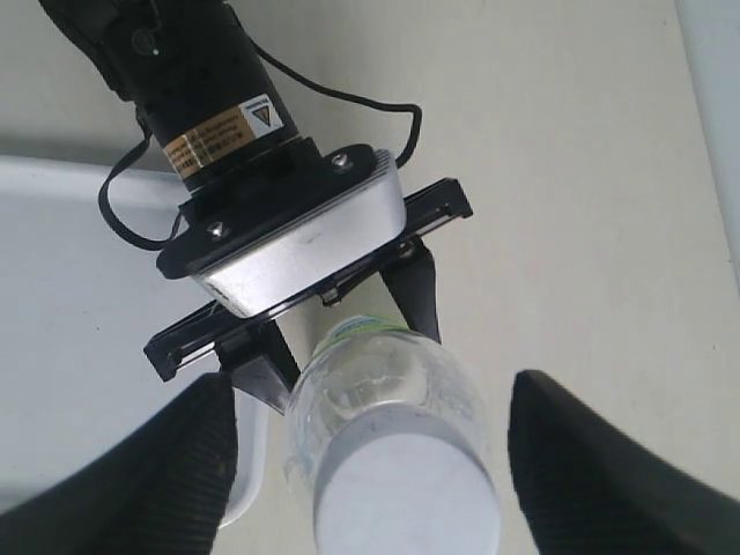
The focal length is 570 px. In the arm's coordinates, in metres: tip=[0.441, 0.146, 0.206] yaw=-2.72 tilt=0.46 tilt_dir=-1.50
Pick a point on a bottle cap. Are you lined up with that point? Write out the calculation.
Bottle cap: pixel (405, 498)
Going straight down, the gripper lands at: (373, 411)
Error right in the image ≈ 0.005 m
Error up in the image ≈ -0.015 m
Image right, in the arm's axes = (cos(yaw), sin(yaw)) = (cos(-2.72), sin(-2.72)) = (-0.912, -0.409)
Image up, in the arm's axes = (-sin(yaw), cos(yaw)) = (0.409, -0.912)
Move = error right · image right + error up · image up = 0.005 · (-0.912, -0.409) + (-0.015) · (0.409, -0.912) = (-0.011, 0.012) m
Goal = tip + move = (0.441, 0.146) + (-0.011, 0.012) = (0.430, 0.158) m
Distance to move = √((-0.011)² + 0.012²) = 0.016 m
Lined up (within 0.02 m)? 0.016 < 0.02, so yes
